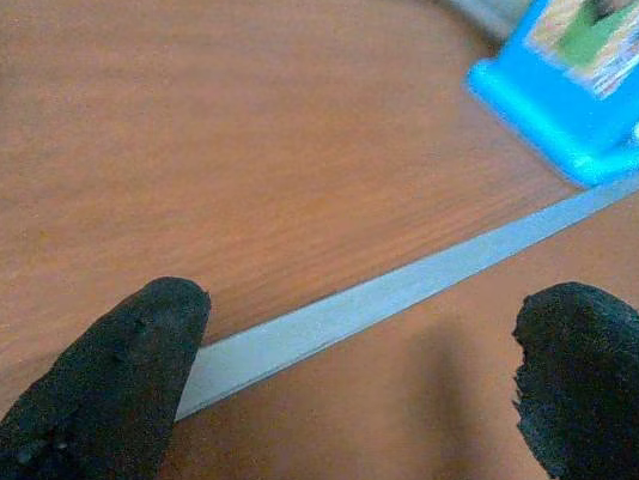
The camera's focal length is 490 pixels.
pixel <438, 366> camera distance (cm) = 14.8
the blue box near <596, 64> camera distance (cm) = 28.4
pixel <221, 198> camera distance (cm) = 16.3
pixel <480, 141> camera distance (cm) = 27.0
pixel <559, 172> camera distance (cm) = 28.0
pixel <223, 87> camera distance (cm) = 20.7
